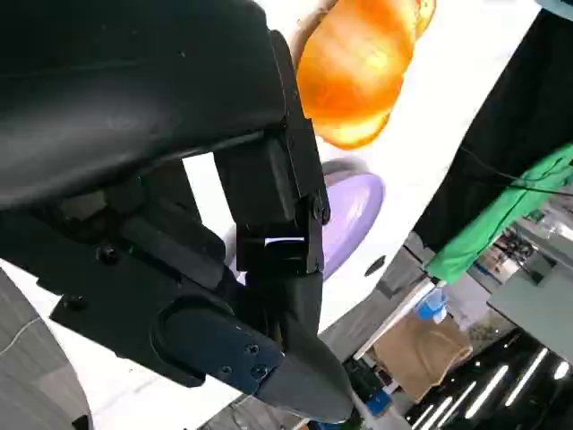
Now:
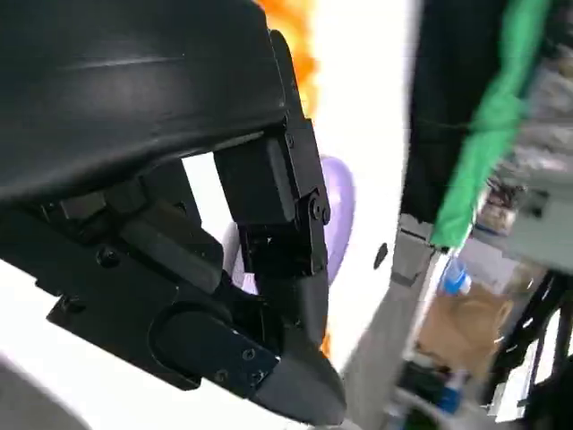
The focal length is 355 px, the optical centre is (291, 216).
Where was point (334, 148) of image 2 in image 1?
[380, 161]
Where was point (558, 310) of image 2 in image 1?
[510, 364]
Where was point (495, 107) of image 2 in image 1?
[548, 171]
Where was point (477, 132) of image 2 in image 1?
[518, 186]
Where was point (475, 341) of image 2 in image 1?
[426, 368]
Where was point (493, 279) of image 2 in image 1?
[465, 313]
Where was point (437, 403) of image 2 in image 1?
[366, 399]
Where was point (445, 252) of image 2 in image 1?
[435, 281]
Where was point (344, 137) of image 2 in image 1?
[393, 153]
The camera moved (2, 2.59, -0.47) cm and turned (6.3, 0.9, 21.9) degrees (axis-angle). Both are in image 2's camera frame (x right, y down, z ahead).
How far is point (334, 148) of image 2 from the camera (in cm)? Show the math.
Match in image 1: (380, 161)
Lens distortion: small
Corrected for the turn = (380, 161) rotated by (-6.3, -0.9, -21.9) degrees = (354, 172)
Shift in y = 172 - 148 = 24 px
Pixels from centre = 172 - 216 = -44 px
Depth = (focal length · move down - pixels from centre · move ahead) / shift = (355 · 2.59 - (-44) · (-0.47)) / 24 = (919.45 - 20.68) / 24 = 898.77 / 24 = 37.4 cm
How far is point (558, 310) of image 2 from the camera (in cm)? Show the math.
Match in image 1: (510, 364)
Lens distortion: small
Corrected for the turn = (510, 364) rotated by (-6.3, -0.9, -21.9) degrees = (559, 313)
Shift in y = 313 - 310 = 3 px, too small to triangulate
Depth by eye ≈ 502.1 cm
